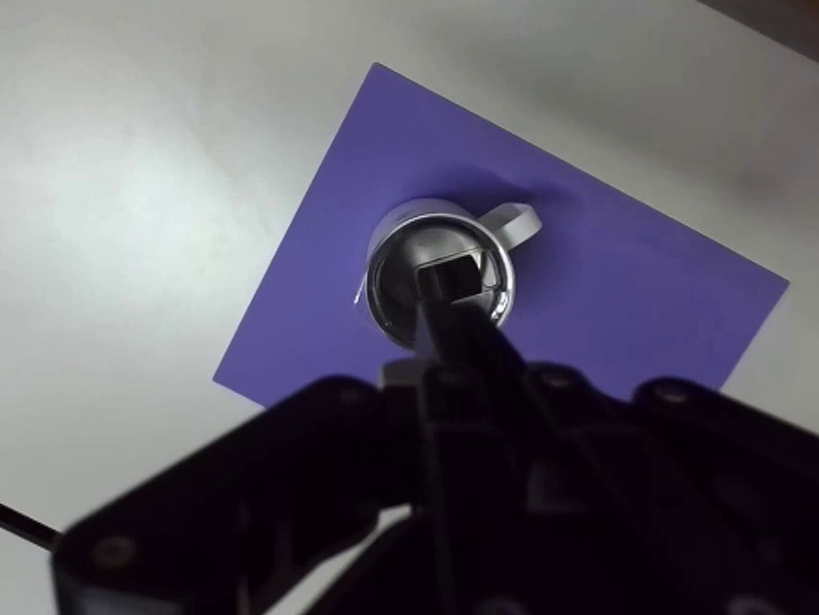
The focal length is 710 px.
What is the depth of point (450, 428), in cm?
10.4
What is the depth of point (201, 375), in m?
0.536
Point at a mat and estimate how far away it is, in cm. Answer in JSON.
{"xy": [334, 208], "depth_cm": 50.4}
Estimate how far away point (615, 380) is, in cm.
51.4
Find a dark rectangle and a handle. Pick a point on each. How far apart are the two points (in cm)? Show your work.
Dark rectangle: pixel (452, 277), depth ≈ 41.3 cm
Handle: pixel (516, 224), depth ≈ 41.6 cm
Gap in the image plane ≈ 4.9 cm
Depth gap = 41.6 - 41.3 = 0.3 cm
Distance = √(gap in the image plane² + depth gap²) = √(4.9² + 0.3²) = 4.9 cm
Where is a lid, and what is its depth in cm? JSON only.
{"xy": [395, 272], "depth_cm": 41.7}
